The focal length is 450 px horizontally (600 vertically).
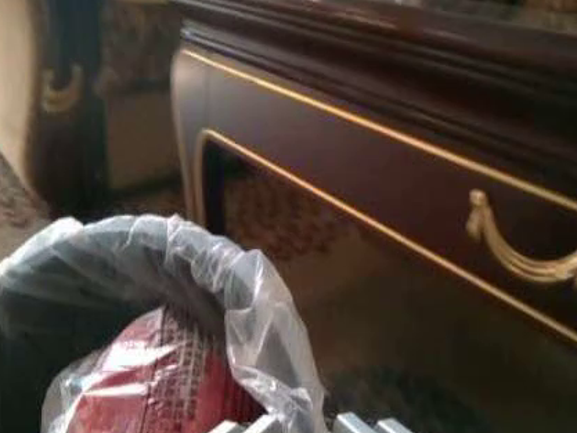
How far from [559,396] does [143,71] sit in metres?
1.15

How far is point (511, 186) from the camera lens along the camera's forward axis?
1.566 feet

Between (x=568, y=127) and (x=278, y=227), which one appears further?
(x=278, y=227)

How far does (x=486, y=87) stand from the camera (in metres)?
0.47

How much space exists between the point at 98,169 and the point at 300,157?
31.02 inches

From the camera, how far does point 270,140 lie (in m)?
0.73

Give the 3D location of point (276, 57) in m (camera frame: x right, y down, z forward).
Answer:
(-0.020, -0.177, 0.690)

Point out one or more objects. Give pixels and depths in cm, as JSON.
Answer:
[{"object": "dark wooden cabinet", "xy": [490, 101], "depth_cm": 47.8}]

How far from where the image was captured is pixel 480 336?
40.67 inches

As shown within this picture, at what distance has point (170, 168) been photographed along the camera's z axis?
1.43 metres

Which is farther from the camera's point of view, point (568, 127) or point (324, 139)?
point (324, 139)

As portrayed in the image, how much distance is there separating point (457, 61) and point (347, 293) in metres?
0.69

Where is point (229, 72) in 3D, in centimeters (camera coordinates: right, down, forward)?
(-10.2, -18.1, 77.4)

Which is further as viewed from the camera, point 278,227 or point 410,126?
point 278,227

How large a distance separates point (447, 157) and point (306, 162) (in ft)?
0.72

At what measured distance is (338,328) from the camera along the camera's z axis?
1.00 metres

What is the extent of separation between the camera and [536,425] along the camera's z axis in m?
0.83

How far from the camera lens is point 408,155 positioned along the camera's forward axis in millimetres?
556
